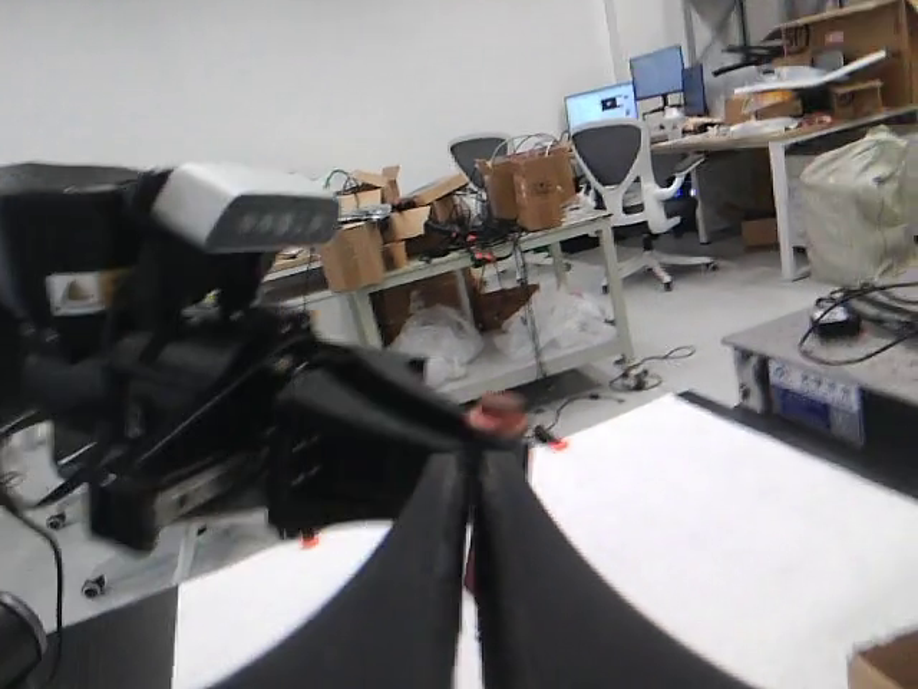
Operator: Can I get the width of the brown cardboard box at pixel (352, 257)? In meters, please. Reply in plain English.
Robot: Roughly 0.19m.
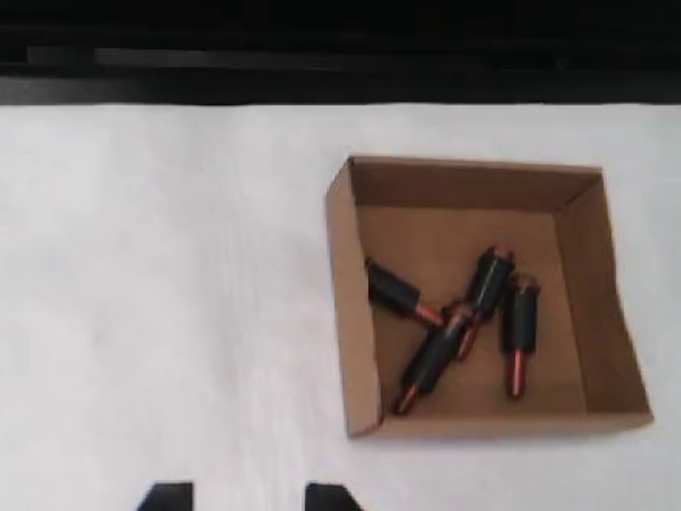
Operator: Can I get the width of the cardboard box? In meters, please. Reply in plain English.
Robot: Roughly 0.16m.
